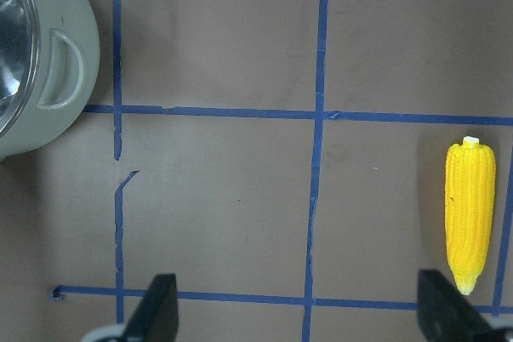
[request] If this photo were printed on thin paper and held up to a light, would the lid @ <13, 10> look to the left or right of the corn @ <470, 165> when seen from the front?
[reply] left
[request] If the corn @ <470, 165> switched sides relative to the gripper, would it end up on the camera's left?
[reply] yes
